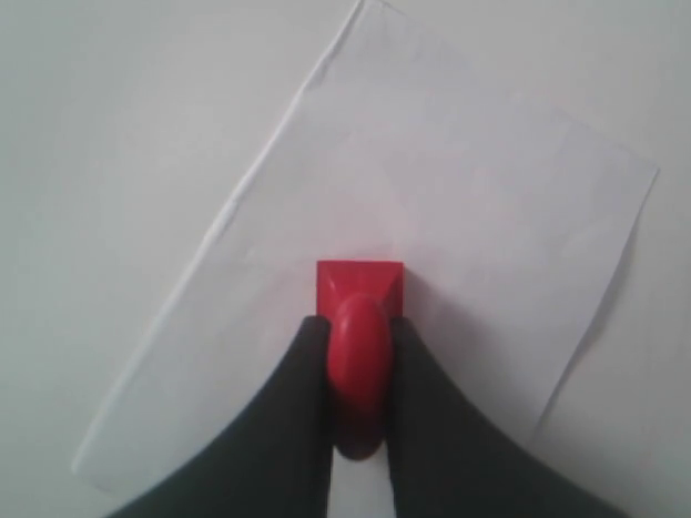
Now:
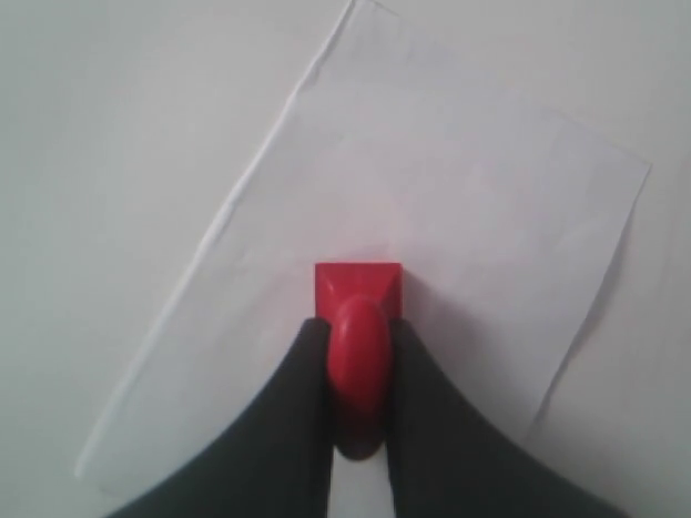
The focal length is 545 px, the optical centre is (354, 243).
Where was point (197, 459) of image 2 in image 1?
on the gripper
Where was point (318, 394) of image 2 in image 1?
on the gripper
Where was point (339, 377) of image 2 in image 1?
moved
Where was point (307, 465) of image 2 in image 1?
on the gripper
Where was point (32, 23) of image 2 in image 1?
out of view
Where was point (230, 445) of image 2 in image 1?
on the gripper
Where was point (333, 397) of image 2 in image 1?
on the gripper
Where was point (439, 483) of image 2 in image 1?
on the gripper
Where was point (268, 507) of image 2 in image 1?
on the gripper
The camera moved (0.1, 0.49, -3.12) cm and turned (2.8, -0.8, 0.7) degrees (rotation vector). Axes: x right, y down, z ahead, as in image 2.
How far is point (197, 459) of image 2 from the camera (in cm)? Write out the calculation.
Same point in image 1: it moves with the camera, so can't triangulate
Depth ≈ 7.5 cm
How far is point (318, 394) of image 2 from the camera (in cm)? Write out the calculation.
Same point in image 1: it moves with the camera, so can't triangulate
Depth ≈ 9.7 cm
